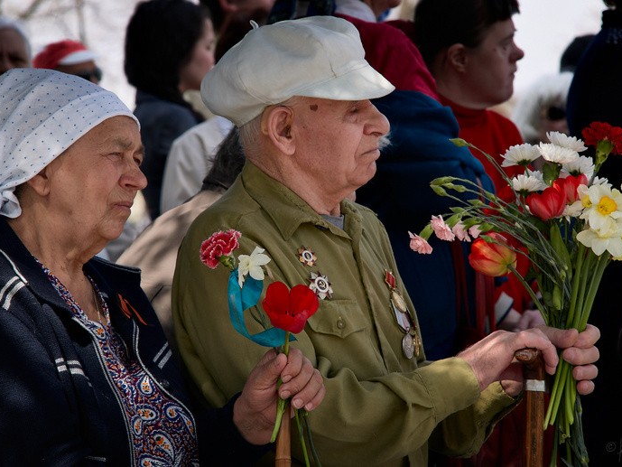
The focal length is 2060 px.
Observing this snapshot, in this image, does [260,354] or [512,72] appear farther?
[512,72]

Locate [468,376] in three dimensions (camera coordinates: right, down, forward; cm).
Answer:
(46, 41, 597)

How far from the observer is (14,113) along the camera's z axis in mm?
5773

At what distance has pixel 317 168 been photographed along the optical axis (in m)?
6.37

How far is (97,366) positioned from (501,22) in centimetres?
467

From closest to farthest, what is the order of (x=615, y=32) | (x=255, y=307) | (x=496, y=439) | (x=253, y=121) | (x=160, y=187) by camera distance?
(x=255, y=307) < (x=253, y=121) < (x=496, y=439) < (x=615, y=32) < (x=160, y=187)

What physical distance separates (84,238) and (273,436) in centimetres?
112

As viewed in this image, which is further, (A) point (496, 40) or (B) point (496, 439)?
(A) point (496, 40)

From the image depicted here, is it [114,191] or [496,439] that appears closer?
[114,191]

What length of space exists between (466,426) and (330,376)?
96 centimetres

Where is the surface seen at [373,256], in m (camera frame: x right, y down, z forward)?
(0.20, 0.08, 6.69)

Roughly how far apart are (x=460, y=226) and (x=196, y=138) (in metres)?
4.31

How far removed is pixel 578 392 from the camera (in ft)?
19.9

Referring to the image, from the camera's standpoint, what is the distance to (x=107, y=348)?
5.80 m

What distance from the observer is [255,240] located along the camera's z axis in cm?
608

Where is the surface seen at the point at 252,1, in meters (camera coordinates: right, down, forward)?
(-0.37, -1.47, 13.03)

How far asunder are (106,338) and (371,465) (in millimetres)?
849

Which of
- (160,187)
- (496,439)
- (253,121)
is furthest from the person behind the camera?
(160,187)

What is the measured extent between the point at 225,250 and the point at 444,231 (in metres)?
1.32

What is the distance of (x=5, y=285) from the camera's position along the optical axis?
541cm

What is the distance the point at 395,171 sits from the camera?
8224 mm

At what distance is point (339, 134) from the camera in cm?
632

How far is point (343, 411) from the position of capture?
5648mm
